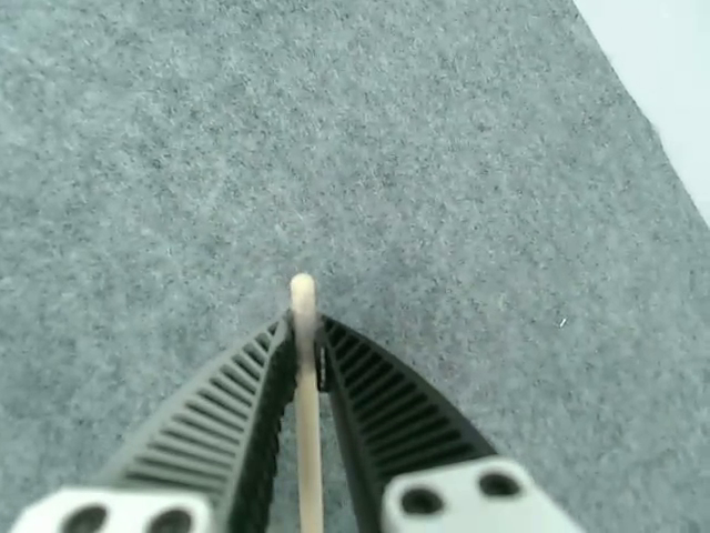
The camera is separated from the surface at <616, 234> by 0.273 m.
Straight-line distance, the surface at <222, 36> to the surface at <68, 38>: 0.053 m.
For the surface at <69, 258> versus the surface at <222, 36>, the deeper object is the surface at <222, 36>.
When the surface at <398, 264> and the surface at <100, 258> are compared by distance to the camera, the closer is the surface at <100, 258>.
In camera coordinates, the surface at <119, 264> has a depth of 0.157 m.
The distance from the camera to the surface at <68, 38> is 0.165 m.
